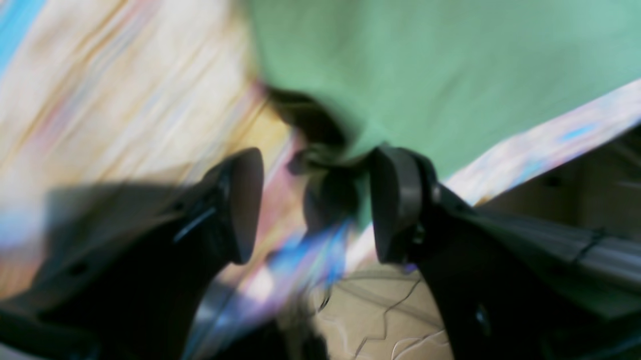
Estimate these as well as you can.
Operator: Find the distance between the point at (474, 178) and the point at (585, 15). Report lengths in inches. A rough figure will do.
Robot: About 6 inches.
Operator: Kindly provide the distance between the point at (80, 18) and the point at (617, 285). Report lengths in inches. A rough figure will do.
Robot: About 15 inches.
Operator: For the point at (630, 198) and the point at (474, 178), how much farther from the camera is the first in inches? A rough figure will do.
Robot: About 48 inches.
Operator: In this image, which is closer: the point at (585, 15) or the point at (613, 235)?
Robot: The point at (585, 15).
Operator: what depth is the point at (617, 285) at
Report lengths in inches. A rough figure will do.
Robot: About 9 inches.
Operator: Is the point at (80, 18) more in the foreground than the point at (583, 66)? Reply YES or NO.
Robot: YES.
